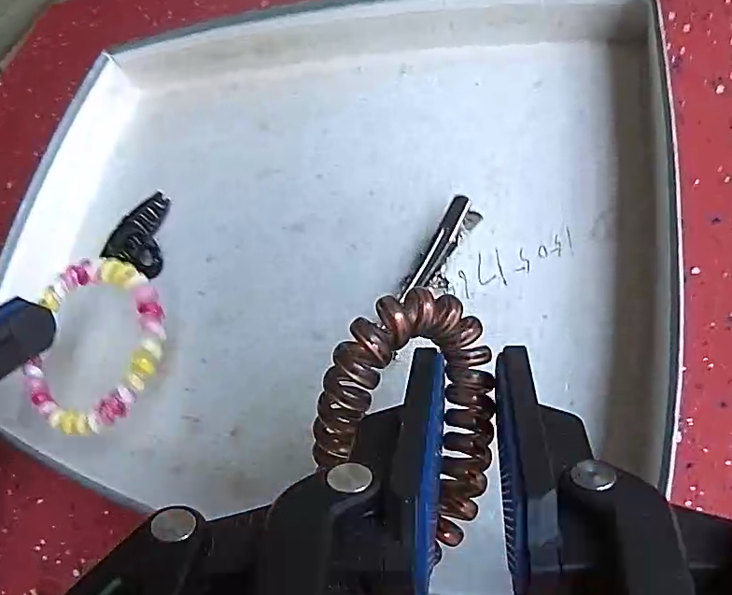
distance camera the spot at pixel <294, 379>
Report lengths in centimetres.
19.8 centimetres, roughly.
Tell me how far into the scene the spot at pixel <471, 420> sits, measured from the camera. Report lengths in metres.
Its depth is about 0.113 metres.
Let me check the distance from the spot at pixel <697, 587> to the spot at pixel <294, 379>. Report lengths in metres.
Roughly 0.154 metres.
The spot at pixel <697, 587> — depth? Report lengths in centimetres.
6.1 centimetres or so.
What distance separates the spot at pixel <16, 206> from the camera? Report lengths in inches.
The camera is 13.0 inches from the spot at pixel <16, 206>.
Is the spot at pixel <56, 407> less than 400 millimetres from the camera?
Yes
